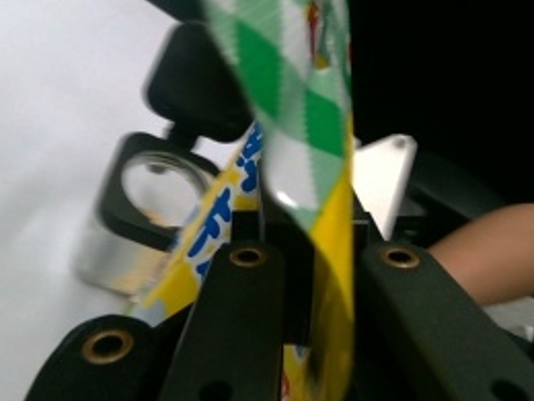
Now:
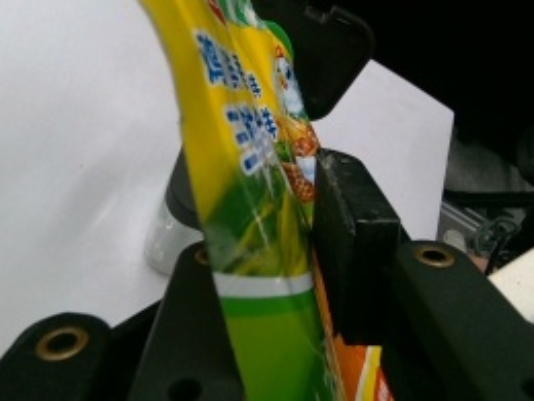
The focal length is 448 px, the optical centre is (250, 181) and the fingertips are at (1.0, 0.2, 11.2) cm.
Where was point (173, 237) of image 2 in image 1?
[101, 249]
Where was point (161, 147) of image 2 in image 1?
[86, 166]
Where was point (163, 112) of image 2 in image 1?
[91, 135]
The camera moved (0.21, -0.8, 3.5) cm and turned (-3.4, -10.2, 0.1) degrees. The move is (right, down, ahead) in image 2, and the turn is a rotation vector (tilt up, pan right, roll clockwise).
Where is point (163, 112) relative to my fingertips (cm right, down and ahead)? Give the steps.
Same point in image 1: (91, 135)
Lens distortion: small, but the parallax is too slight for a reliable depth
Depth by eye: about 35.8 cm
Right of the camera = (x - centre x) * depth / focal length = (163 - 250) * 35.8 / 448 = -7.0 cm
Down from the camera = (y - centre y) * depth / focal length = (112 - 181) * 35.8 / 448 = -5.5 cm
Offset = (right, down, depth) - fingertips = (-7.0, -5.5, 35.8) - (1.0, 0.2, 11.2) = (-8.0, -5.7, 24.6) cm
If I closed now, would that point be between the fingertips? no
